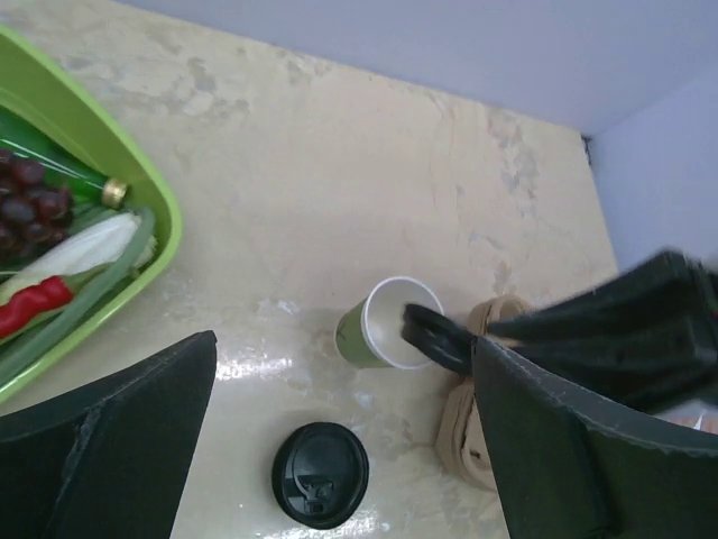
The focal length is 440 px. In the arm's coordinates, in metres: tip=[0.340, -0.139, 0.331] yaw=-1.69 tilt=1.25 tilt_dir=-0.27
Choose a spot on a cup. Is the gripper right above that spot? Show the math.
Cup: at (367, 336)
Spot straight below the gripper: (211, 407)
Gap right in the image ≈ 0.118 m
Gap up in the image ≈ 0.061 m
Image right, in the arm's axes = (cos(yaw), sin(yaw)) = (cos(-1.69), sin(-1.69)) = (-0.119, -0.993)
Image up, in the arm's axes = (-sin(yaw), cos(yaw)) = (0.993, -0.119)
Move = gap right × image right + gap up × image up = 0.118 × (-0.119, -0.993) + 0.061 × (0.993, -0.119) = (0.047, -0.124) m
Target = tip + move = (0.340, -0.139) + (0.047, -0.124) = (0.387, -0.263) m
Length of the move = √(0.047² + (-0.124)²) = 0.133 m
Lined up (within 0.02 m)? 0.133 ≥ 0.02, so no
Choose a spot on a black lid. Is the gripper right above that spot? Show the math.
Black lid: at (320, 471)
Spot straight below the gripper: (211, 407)
Gap right in the image ≈ 0.102 m
Gap up in the image ≈ -0.056 m
Image right, in the arm's axes = (cos(yaw), sin(yaw)) = (cos(-1.69), sin(-1.69)) = (-0.119, -0.993)
Image up, in the arm's axes = (-sin(yaw), cos(yaw)) = (0.993, -0.119)
Move = gap right × image right + gap up × image up = 0.102 × (-0.119, -0.993) + (-0.056) × (0.993, -0.119) = (-0.068, -0.095) m
Target = tip + move = (0.340, -0.139) + (-0.068, -0.095) = (0.272, -0.234) m
Length of the move = √((-0.068)² + (-0.095)²) = 0.117 m
Lined up (within 0.02 m)? 0.117 ≥ 0.02, so no
